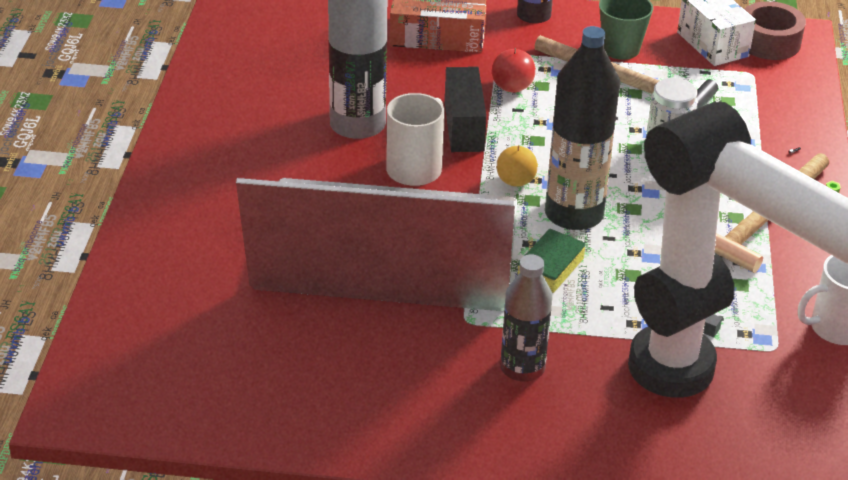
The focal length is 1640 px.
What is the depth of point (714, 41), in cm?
269.4
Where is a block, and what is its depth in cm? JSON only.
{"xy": [712, 325], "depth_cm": 219.8}
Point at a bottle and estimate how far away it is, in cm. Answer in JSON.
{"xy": [526, 322], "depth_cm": 207.0}
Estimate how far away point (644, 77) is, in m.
2.638
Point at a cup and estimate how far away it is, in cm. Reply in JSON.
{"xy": [624, 26], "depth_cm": 266.9}
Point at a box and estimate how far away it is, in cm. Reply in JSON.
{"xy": [438, 24], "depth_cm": 270.0}
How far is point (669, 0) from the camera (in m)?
4.640
